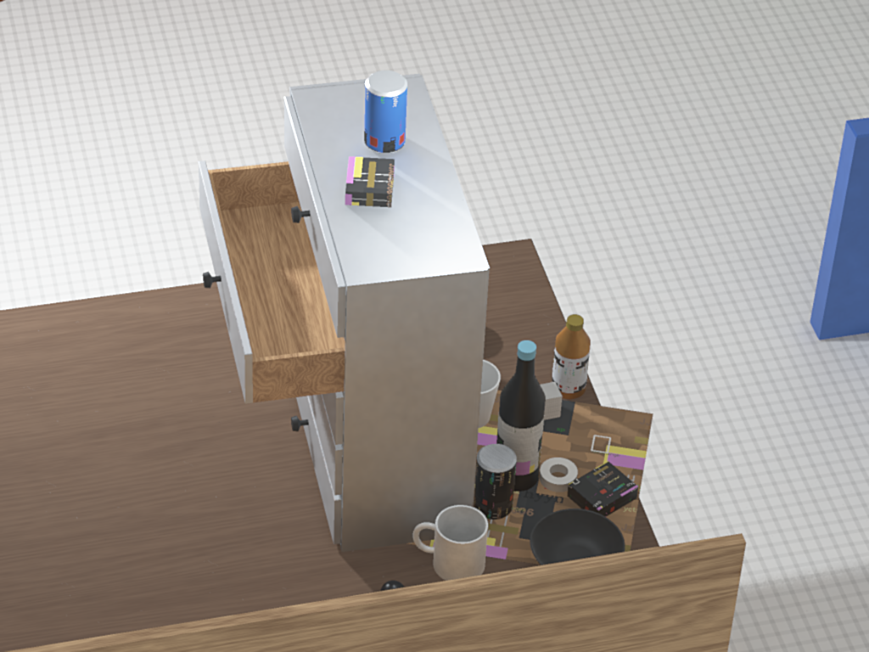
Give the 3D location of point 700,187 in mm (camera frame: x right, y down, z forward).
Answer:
(610, -318, 6120)

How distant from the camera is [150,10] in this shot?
6542 mm

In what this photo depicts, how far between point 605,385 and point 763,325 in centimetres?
40.5

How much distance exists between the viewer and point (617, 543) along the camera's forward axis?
4.404 m

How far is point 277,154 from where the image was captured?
20.172 feet

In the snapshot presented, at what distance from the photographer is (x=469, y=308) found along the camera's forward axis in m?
4.095

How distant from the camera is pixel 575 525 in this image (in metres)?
4.444

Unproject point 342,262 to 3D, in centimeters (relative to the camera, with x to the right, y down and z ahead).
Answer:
(-14.0, -9.6, 404.8)

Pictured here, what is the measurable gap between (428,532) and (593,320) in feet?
4.725

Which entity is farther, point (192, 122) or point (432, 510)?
point (192, 122)

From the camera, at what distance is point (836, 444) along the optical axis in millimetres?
5520

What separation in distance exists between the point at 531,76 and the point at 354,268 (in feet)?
8.017

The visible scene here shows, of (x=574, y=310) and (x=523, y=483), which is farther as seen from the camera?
(x=574, y=310)

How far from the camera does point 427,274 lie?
4.035 m

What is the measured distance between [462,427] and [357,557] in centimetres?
30.7

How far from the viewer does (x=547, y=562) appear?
439.6 centimetres

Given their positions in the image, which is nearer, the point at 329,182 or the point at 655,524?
the point at 329,182
